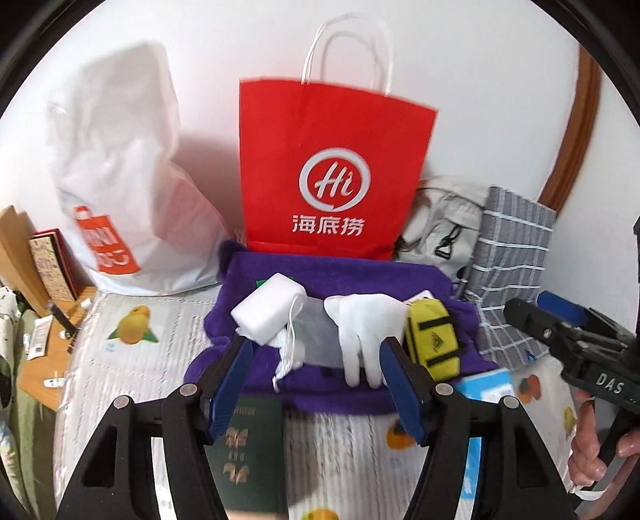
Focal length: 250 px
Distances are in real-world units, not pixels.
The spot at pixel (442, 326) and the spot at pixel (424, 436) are 262 mm apart.
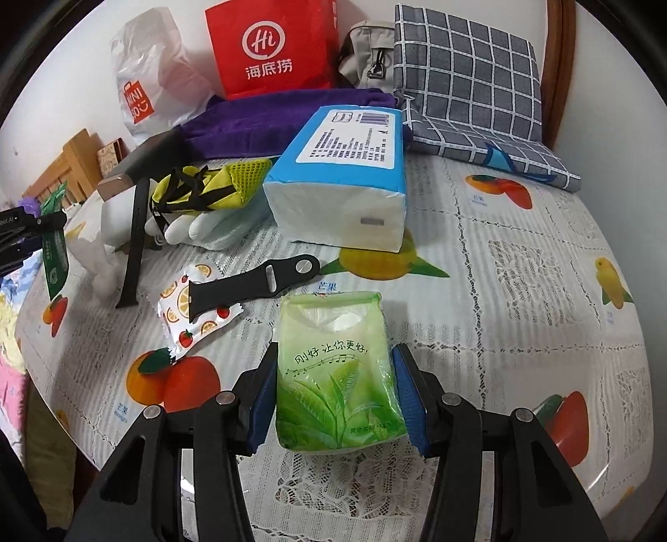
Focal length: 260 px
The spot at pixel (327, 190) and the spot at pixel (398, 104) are 269 mm apart.
